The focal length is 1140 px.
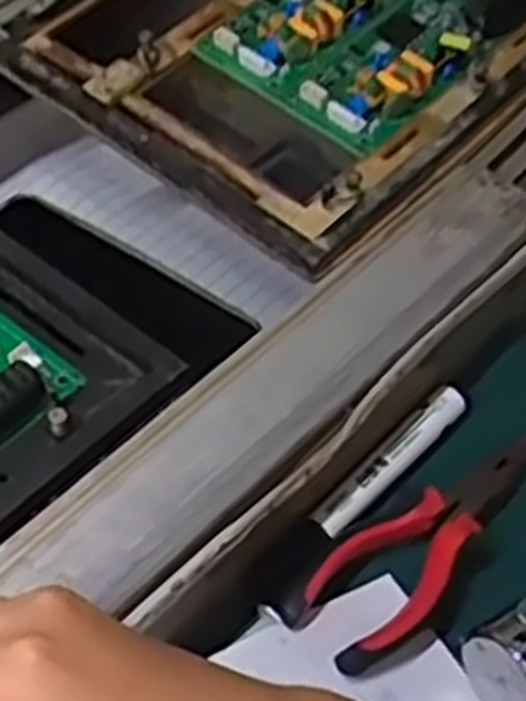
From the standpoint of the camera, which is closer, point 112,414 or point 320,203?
point 112,414

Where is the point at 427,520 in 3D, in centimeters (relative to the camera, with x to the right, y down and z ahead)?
(7.0, 7.3, 48.4)

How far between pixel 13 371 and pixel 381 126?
0.801 ft

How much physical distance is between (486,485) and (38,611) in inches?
10.30

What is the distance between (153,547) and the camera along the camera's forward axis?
409 millimetres

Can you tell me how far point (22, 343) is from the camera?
468mm

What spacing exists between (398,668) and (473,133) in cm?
27.9

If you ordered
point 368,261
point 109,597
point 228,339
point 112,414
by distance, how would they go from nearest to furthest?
point 109,597, point 112,414, point 368,261, point 228,339

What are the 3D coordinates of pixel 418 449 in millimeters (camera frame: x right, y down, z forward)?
(71, 46, 520)

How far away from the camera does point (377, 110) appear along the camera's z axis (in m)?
0.592

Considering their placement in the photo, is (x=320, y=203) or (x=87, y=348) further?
(x=320, y=203)

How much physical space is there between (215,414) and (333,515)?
0.078m

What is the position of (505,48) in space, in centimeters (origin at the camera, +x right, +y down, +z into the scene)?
(13.2, -16.2, 64.8)

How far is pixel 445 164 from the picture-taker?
0.570m

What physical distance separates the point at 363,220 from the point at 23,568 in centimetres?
24.2

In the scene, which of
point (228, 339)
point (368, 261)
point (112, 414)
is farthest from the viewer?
point (228, 339)

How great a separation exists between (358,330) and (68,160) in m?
0.303

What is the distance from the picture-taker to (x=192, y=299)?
617 millimetres

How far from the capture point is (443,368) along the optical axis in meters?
0.524

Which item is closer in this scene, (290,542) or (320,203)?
(290,542)

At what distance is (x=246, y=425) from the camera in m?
0.446

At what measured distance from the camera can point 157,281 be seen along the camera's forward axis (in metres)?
0.625

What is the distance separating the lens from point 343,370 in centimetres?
48.1
